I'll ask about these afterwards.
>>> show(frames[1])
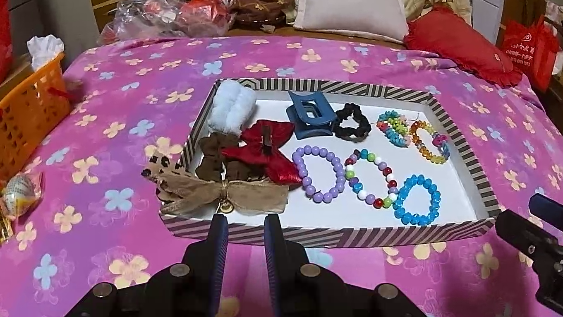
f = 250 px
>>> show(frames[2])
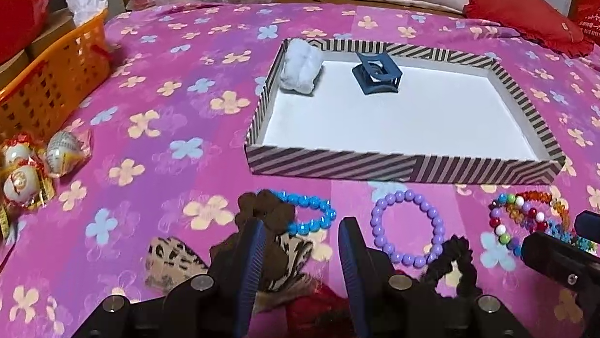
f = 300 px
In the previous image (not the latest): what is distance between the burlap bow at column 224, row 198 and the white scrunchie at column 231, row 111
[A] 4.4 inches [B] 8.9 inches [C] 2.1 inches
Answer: A
